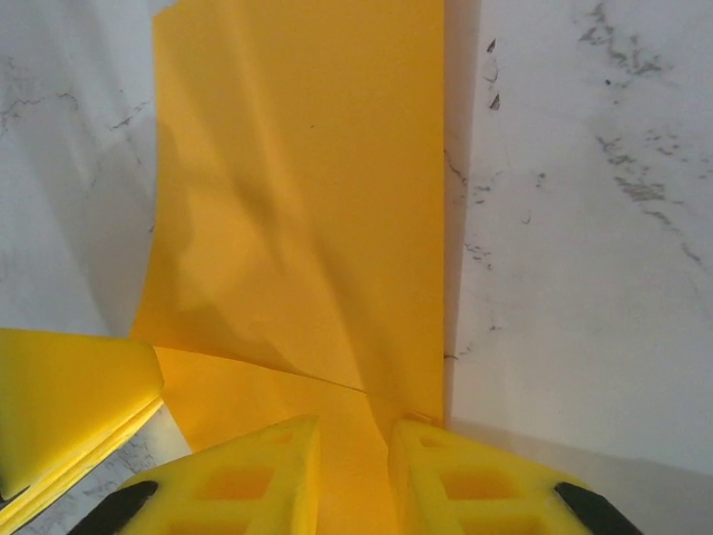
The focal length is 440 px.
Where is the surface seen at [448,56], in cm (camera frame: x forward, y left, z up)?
(8.4, -1.8, 4.1)

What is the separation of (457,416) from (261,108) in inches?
3.41

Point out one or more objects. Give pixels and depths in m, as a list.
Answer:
- sheet (300,201): 0.105 m

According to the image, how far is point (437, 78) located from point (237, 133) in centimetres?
5.7

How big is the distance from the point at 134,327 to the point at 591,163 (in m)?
0.14

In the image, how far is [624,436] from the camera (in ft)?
0.23

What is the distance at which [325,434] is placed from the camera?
105 millimetres

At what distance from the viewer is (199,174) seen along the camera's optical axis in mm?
126

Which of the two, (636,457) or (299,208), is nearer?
(636,457)

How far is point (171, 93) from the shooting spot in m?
0.13

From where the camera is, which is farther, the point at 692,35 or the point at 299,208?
the point at 299,208

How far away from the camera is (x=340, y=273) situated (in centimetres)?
10.0

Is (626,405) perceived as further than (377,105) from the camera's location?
No

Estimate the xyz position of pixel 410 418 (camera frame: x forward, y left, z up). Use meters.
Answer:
(0.092, -0.011, -0.031)

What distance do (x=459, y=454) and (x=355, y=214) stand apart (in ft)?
0.17

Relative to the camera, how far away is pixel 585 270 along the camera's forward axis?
0.239 ft

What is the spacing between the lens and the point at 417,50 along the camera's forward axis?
8.7cm

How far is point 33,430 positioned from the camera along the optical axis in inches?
3.50
